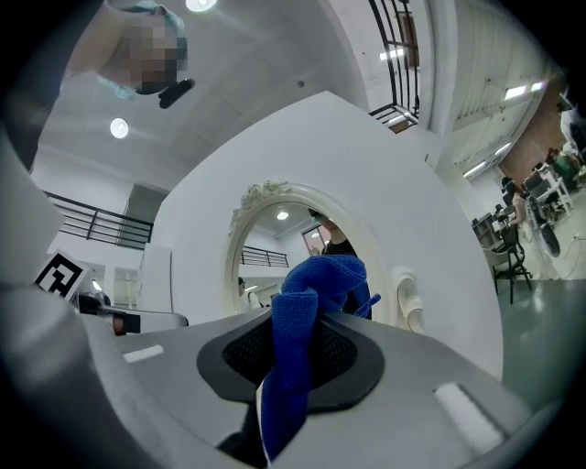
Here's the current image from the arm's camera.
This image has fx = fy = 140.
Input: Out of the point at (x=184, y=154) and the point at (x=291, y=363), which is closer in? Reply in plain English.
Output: Looking at the point at (x=184, y=154) and the point at (x=291, y=363), the camera sits closer to the point at (x=291, y=363).
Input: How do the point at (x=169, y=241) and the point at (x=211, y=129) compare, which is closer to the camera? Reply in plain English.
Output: Depth-wise, of the point at (x=169, y=241) and the point at (x=211, y=129), the nearer is the point at (x=169, y=241).
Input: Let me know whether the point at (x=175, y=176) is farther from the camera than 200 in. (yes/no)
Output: no
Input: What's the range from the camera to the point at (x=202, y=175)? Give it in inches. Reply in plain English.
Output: The estimated depth of the point at (x=202, y=175) from the camera is 40.3 in.
